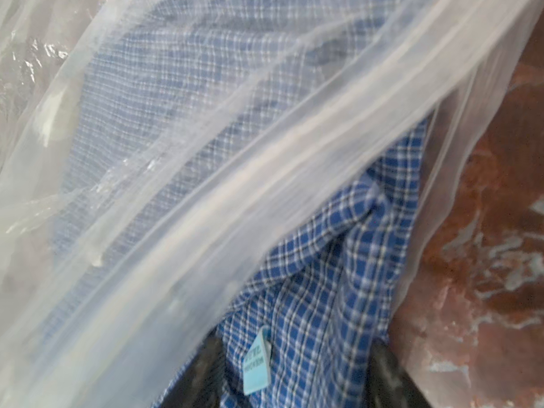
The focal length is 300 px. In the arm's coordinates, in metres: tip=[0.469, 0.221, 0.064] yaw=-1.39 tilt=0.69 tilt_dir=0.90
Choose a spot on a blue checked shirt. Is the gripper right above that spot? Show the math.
Blue checked shirt: at (239, 34)
Going straight down, the gripper lands at: (324, 321)
Error right in the image ≈ -0.031 m
Error up in the image ≈ 0.106 m
Image right, in the arm's axes = (cos(yaw), sin(yaw)) = (cos(-1.39), sin(-1.39)) = (0.180, -0.984)
Image up, in the arm's axes = (-sin(yaw), cos(yaw)) = (0.984, 0.180)
Move = error right × image right + error up × image up = -0.031 × (0.180, -0.984) + 0.106 × (0.984, 0.180) = (0.099, 0.050) m
Goal = tip + move = (0.469, 0.221) + (0.099, 0.050) = (0.568, 0.271) m
Distance to move = √(0.099² + 0.050²) = 0.111 m
Lined up (within 0.02 m)? 0.111 ≥ 0.02, so no
